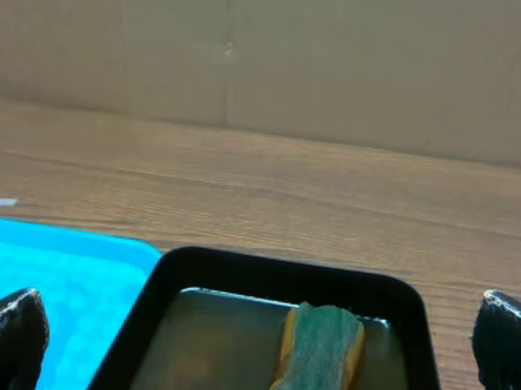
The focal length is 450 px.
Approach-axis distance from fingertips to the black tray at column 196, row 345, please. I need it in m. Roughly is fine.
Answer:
About 0.15 metres
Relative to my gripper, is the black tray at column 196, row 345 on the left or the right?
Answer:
Left
